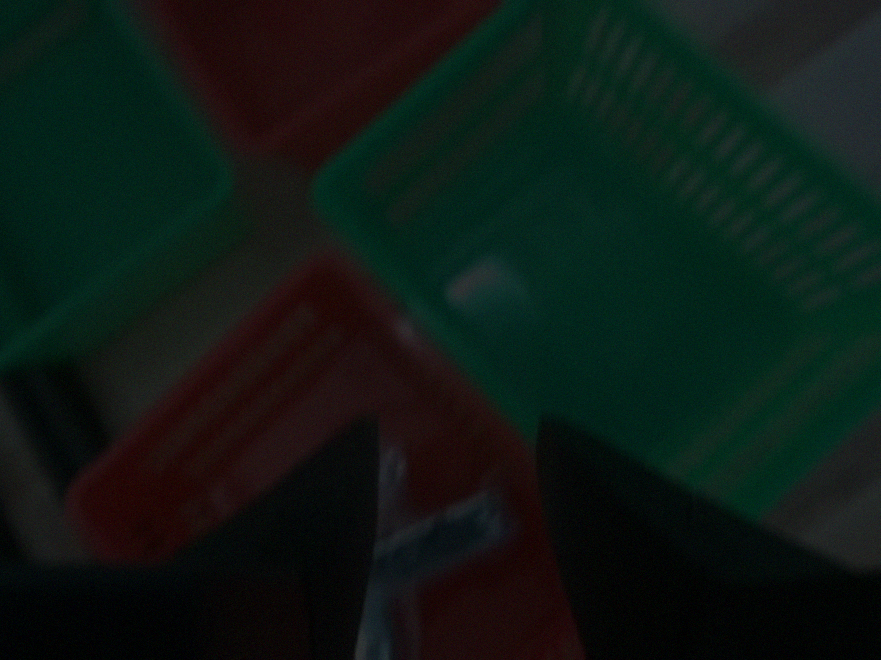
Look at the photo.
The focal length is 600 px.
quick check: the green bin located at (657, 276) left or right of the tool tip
right

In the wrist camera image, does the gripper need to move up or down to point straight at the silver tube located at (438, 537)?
down

